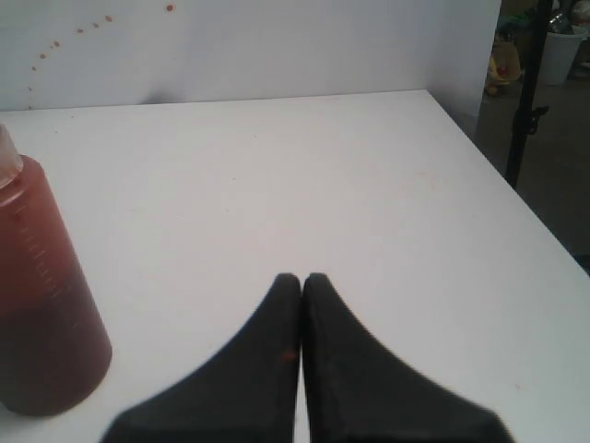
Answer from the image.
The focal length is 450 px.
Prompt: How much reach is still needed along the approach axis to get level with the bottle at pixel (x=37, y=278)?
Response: 11.0 centimeters

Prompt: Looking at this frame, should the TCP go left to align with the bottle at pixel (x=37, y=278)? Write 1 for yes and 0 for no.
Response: 1

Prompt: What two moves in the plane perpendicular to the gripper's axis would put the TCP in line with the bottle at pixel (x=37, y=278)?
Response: 13.3 centimeters to the left; 4.5 centimeters down

